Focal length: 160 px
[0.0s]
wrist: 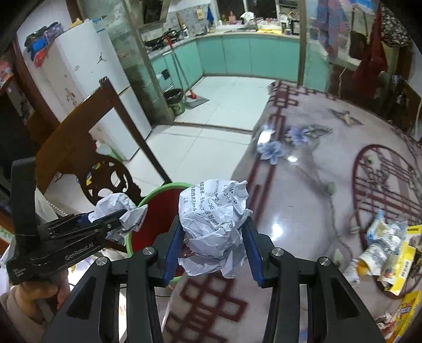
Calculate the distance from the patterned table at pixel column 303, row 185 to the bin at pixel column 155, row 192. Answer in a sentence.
The distance from the patterned table at pixel column 303, row 185 to the bin at pixel column 155, row 192 is 34.8 cm.
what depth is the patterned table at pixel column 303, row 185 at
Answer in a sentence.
Measured from the camera, the patterned table at pixel column 303, row 185 is 27.0 cm away.
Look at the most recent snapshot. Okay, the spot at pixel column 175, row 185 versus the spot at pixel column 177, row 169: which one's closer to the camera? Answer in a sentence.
Between the spot at pixel column 177, row 169 and the spot at pixel column 175, row 185, the nearer to the camera turns out to be the spot at pixel column 175, row 185.
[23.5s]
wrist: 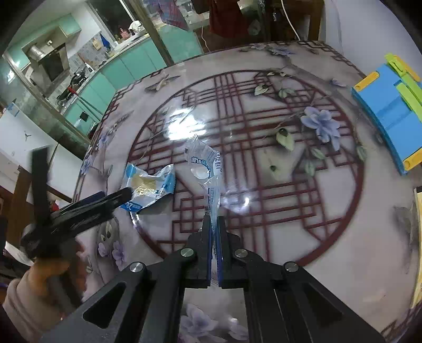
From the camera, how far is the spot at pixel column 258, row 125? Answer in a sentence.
Along the camera's viewing axis, the spot at pixel column 258, row 125 is 24.7 cm out.
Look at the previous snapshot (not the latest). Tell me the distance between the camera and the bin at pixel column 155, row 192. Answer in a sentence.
The camera depth at the bin at pixel column 155, row 192 is 41.1 cm.
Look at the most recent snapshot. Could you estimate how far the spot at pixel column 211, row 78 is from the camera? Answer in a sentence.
The distance from the camera to the spot at pixel column 211, row 78 is 35.4 cm.
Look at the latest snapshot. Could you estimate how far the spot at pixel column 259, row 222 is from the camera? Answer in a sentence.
From where the picture was taken, the spot at pixel column 259, row 222 is about 18.4 cm away.
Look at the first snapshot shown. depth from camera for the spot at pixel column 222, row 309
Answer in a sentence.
From where the picture was taken, the spot at pixel column 222, row 309 is about 18.1 cm away.
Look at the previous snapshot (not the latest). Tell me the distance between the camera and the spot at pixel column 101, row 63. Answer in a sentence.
Looking through the camera, the spot at pixel column 101, row 63 is about 84.3 cm away.
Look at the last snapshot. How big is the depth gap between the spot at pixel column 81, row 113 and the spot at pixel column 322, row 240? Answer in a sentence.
Relative to the camera, the spot at pixel column 81, row 113 is deeper than the spot at pixel column 322, row 240 by 132.9 cm.
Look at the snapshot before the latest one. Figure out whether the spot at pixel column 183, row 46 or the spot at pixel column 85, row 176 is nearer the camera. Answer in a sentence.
From the camera's viewpoint, the closer of the spot at pixel column 85, row 176 and the spot at pixel column 183, row 46 is the spot at pixel column 85, row 176.
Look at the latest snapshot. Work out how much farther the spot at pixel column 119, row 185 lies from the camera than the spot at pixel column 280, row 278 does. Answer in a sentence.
Behind the spot at pixel column 280, row 278, at a greater camera distance, sits the spot at pixel column 119, row 185, by 22.3 cm.
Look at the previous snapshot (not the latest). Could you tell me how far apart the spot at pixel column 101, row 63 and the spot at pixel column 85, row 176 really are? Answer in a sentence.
In the real scene, the spot at pixel column 101, row 63 and the spot at pixel column 85, row 176 are separated by 118.2 cm, point to point.
